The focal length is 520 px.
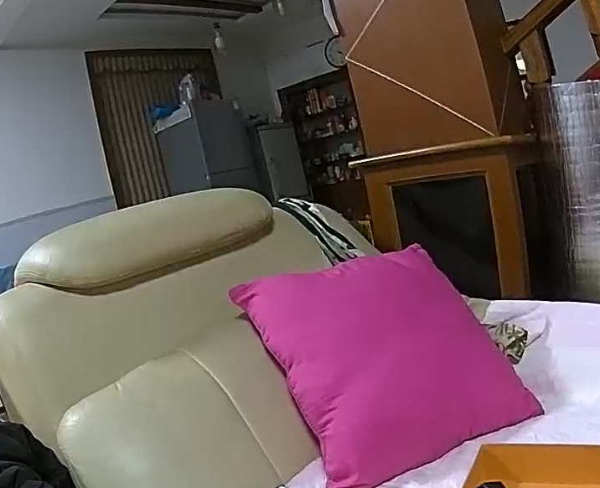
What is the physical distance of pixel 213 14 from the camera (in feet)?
15.77

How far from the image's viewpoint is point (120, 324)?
76.3 cm

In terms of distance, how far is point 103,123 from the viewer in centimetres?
437.6

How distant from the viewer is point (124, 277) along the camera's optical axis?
2.601 ft

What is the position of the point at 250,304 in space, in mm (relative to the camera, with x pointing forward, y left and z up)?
(802, 78, -95)

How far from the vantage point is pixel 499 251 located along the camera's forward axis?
1.18 meters

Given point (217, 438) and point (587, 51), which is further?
point (587, 51)

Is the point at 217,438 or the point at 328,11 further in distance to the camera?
the point at 328,11

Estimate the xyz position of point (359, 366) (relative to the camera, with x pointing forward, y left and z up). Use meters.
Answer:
(0.694, -0.084, -0.166)

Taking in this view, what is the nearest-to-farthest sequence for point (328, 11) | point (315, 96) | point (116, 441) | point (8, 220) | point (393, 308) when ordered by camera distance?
1. point (116, 441)
2. point (393, 308)
3. point (328, 11)
4. point (8, 220)
5. point (315, 96)

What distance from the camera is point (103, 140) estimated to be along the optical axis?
14.328ft

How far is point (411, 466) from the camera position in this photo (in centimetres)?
66.0

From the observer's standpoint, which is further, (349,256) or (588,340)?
(349,256)

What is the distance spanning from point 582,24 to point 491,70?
3.67 metres

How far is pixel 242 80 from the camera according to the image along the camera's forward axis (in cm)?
569.9

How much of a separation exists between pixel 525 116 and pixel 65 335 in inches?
47.57

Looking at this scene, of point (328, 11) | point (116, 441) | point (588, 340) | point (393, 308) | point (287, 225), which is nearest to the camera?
point (116, 441)

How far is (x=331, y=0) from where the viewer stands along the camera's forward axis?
4.305ft

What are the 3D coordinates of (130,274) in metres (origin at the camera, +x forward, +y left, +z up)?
(0.800, 0.273, -0.044)

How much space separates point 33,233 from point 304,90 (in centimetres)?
322.5

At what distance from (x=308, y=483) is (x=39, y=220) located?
3839 mm

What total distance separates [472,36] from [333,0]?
408 mm

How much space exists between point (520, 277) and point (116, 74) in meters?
4.39
